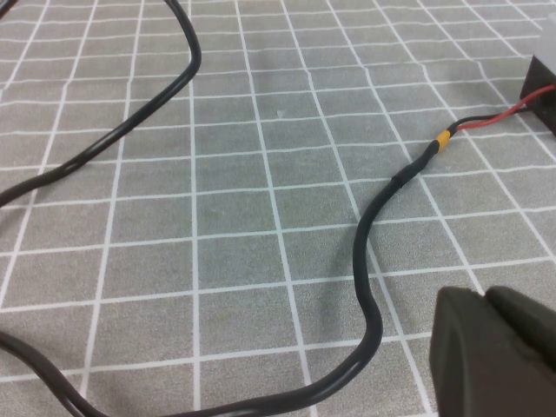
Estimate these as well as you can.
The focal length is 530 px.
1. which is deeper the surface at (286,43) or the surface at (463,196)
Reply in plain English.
My answer is the surface at (286,43).
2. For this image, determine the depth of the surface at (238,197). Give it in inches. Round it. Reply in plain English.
It's roughly 13 inches from the lens.
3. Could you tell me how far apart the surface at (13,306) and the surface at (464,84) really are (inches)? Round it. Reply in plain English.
roughly 14 inches
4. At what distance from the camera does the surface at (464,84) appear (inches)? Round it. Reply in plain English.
16 inches from the camera.
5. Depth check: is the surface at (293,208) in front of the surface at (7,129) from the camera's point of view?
Yes
